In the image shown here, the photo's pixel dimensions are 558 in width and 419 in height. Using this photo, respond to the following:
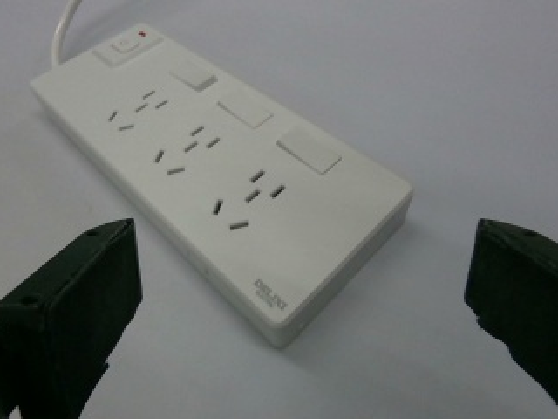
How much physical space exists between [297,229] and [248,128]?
63 mm

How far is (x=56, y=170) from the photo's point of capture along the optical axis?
0.695 feet

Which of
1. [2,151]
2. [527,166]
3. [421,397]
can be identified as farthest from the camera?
[2,151]

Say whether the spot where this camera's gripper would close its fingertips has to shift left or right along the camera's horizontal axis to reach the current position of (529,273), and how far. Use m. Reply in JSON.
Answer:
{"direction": "right", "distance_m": 0.044}

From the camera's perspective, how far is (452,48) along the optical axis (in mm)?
256

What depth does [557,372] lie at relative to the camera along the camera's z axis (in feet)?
0.239

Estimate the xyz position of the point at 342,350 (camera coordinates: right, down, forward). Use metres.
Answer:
(0.025, 0.056, 0.151)

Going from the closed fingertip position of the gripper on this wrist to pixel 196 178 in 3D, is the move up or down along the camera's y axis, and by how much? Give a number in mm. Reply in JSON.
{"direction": "up", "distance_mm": 20}

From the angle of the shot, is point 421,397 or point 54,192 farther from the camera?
point 54,192

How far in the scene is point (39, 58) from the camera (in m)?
0.278

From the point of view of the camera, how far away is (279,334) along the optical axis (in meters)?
0.140

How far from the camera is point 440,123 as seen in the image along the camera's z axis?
0.217 m

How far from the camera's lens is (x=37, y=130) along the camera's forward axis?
0.761 feet

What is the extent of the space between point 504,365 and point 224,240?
118 mm

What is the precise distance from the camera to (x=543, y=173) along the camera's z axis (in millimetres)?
193

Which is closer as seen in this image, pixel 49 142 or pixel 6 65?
pixel 49 142

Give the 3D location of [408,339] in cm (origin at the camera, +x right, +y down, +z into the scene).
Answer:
(5.1, 5.2, 15.2)

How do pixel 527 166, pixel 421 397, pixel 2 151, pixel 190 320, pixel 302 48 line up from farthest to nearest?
pixel 302 48 > pixel 2 151 > pixel 527 166 > pixel 190 320 > pixel 421 397

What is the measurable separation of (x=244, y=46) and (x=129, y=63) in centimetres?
8.5

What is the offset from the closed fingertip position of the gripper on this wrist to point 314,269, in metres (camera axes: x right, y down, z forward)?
(0.008, 0.016, 0.032)

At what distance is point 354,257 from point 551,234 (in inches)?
3.81

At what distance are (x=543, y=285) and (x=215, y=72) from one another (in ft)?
0.626

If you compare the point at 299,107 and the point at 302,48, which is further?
the point at 302,48

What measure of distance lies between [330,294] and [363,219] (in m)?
0.034

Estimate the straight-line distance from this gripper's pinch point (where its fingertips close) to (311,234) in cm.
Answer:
4.2

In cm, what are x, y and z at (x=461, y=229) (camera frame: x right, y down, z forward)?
(8.4, 0.9, 17.8)

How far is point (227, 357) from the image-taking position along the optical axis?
15.1 cm
